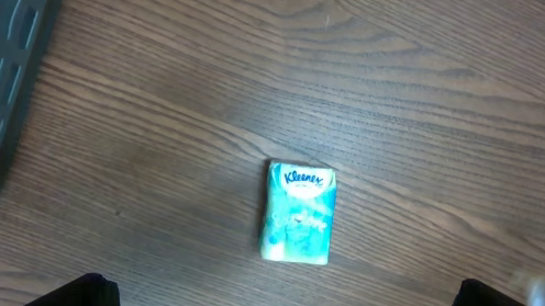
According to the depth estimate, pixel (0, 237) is 27.3 centimetres from the camera.
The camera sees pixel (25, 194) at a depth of 27.5 centimetres.
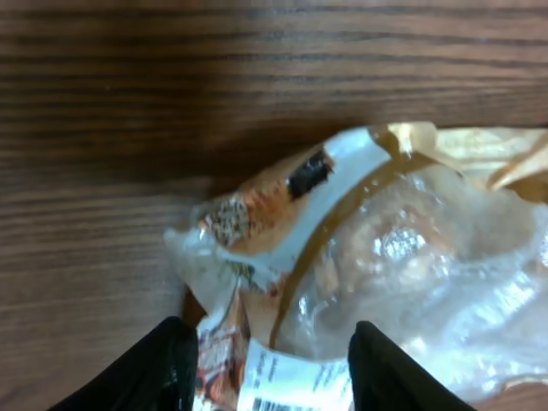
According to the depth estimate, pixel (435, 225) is 11.2 centimetres from the camera.
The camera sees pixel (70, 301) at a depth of 12.9 centimetres.
